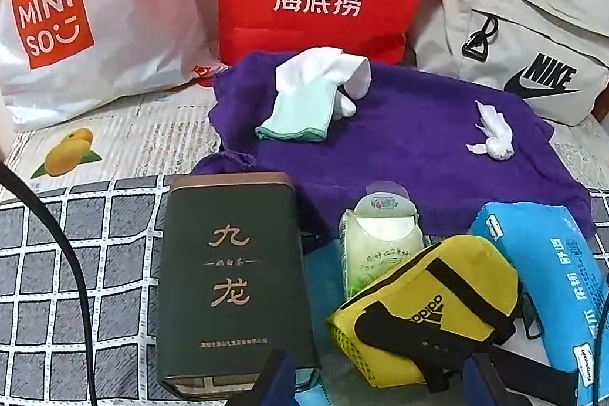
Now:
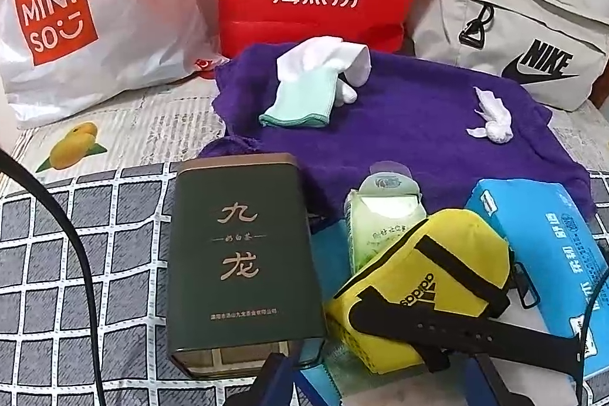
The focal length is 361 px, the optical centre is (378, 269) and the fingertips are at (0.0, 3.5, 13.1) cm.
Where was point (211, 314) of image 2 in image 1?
[201, 342]
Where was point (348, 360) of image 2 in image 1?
[345, 383]
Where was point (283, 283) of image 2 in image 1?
[273, 312]
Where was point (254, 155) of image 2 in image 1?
[248, 174]
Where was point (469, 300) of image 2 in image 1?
[476, 324]
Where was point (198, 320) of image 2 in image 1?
[187, 346]
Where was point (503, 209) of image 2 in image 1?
[509, 234]
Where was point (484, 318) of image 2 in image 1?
[489, 344]
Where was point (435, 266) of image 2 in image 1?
[444, 288]
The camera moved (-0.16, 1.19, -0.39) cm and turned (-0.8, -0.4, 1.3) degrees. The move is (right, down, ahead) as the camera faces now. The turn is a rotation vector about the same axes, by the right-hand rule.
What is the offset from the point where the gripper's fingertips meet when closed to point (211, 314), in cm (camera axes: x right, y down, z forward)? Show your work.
In image 1: (201, 342)
Lens distortion: too large to triangulate
Estimated depth ~ 15.2 cm
Right of the camera ~ -7.7 cm
Down from the camera ~ 2.1 cm
Offset = (right, down, depth) - fingertips = (-7.7, 2.1, 15.2) - (0.0, 3.5, 13.1) = (-7.7, -1.4, 2.1) cm
Between the fingers? no
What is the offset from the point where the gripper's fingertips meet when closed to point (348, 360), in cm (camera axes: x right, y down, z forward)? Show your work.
In image 1: (345, 383)
Lens distortion: too large to triangulate
Estimated depth ~ 21.1 cm
Right of the camera = (x - centre x) * depth / focal length = (348 - 378) * 21.1 / 361 = -1.8 cm
Down from the camera = (y - centre y) * depth / focal length = (360 - 269) * 21.1 / 361 = 5.3 cm
Offset = (right, down, depth) - fingertips = (-1.8, 5.3, 21.1) - (0.0, 3.5, 13.1) = (-1.8, 1.8, 8.0) cm
Between the fingers? no
